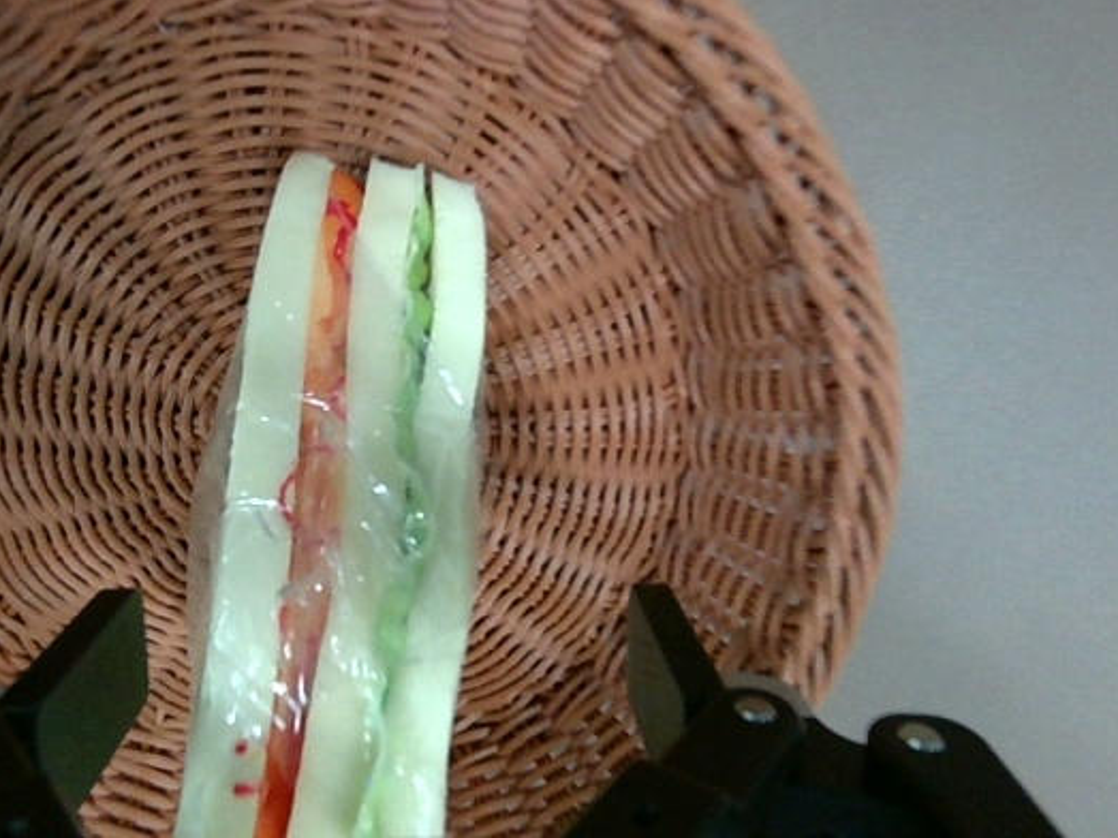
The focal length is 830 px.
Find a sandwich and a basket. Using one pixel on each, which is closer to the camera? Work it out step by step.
Sandwich: pixel (343, 529), depth ~ 15.1 cm
Basket: pixel (86, 20), depth ~ 19.6 cm
Depths: 15.1 < 19.6
Answer: sandwich
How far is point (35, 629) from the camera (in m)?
0.240
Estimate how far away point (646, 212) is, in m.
0.216
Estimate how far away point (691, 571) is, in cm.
23.1
